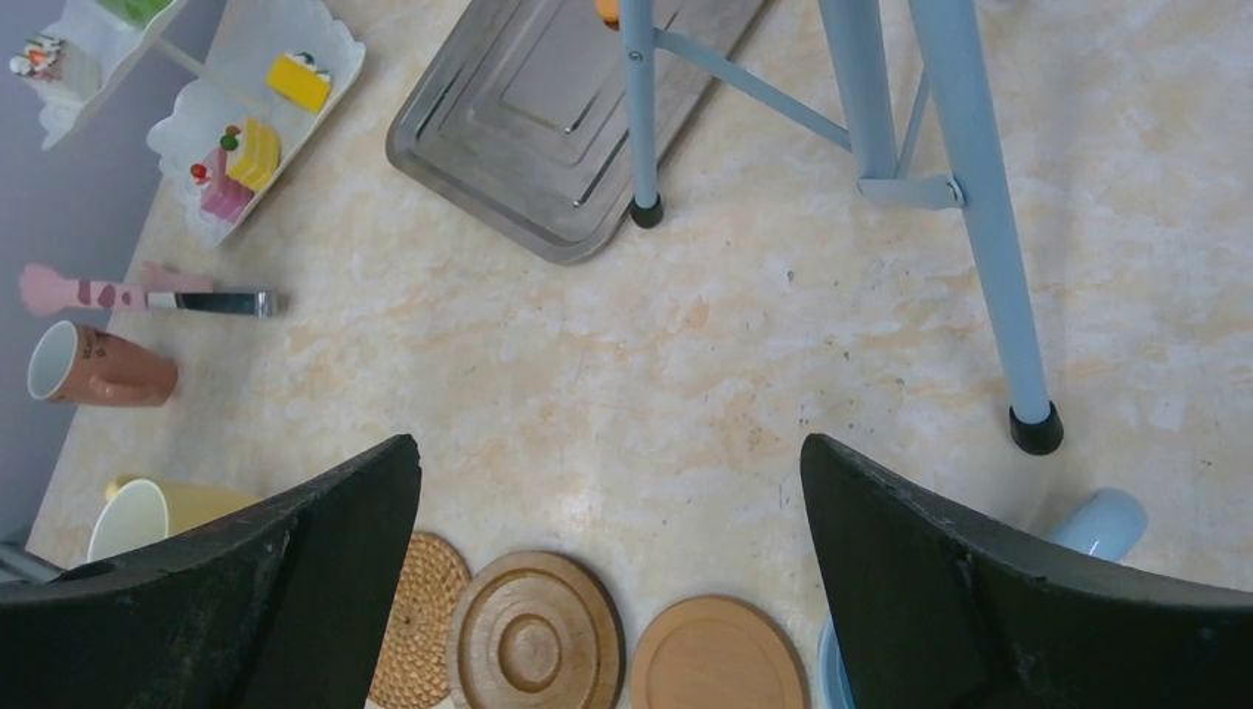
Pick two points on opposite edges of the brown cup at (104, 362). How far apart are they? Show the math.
Actual span ≈ 6.2 cm
Edges: (100, 405), (107, 333)
Apparent span = √((107 − 100)² + (405 − 333)²) = 72 px
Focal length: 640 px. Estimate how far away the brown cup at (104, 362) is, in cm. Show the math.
Distance = focal length × actual span / apparent span = 640 × 6.2 / 72 = 55.1 cm
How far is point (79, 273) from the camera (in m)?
0.70
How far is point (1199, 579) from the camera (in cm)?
25.0
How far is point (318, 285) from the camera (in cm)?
54.2
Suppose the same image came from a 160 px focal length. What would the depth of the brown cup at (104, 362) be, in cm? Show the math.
Distance = focal length × actual span / apparent span = 160 × 6.2 / 72 = 13.8 cm
